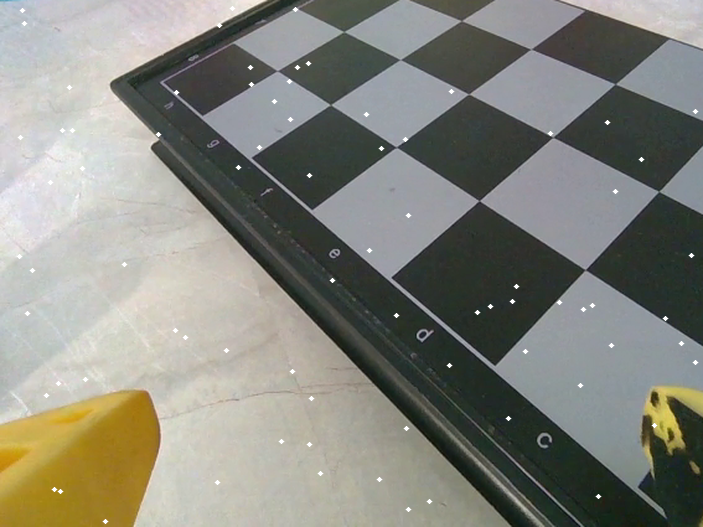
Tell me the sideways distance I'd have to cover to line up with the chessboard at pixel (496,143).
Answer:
3.6 centimeters to the right
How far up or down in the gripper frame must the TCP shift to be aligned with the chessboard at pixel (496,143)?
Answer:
2.3 centimeters up
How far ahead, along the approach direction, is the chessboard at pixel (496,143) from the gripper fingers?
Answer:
roughly 10.4 centimeters
